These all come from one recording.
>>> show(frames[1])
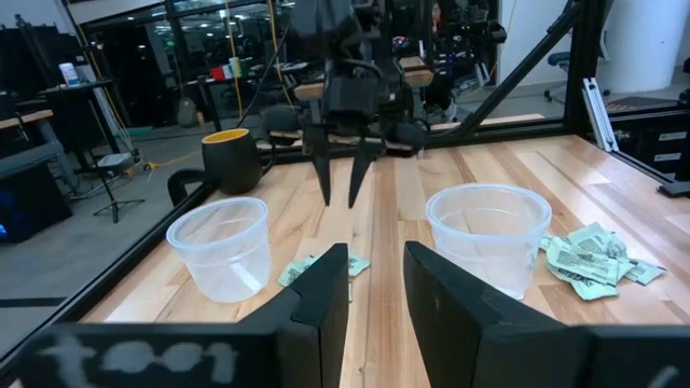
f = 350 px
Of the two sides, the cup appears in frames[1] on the right.
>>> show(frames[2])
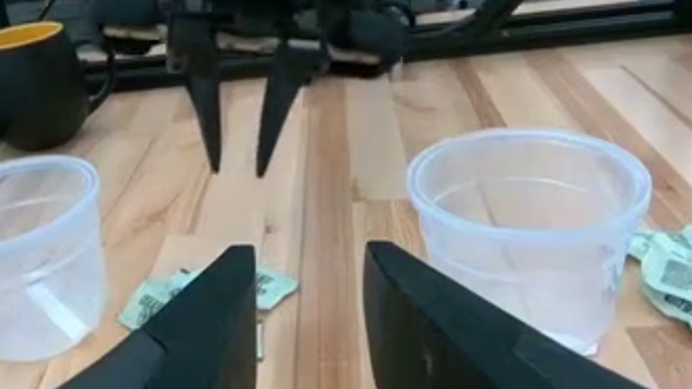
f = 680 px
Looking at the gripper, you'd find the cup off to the right in this shot.
